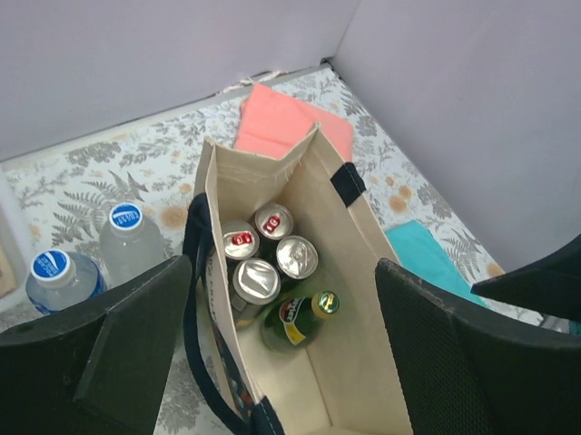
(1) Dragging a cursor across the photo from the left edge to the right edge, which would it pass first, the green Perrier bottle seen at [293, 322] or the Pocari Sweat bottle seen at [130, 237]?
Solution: The Pocari Sweat bottle.
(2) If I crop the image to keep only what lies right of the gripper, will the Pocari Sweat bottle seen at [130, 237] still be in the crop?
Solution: No.
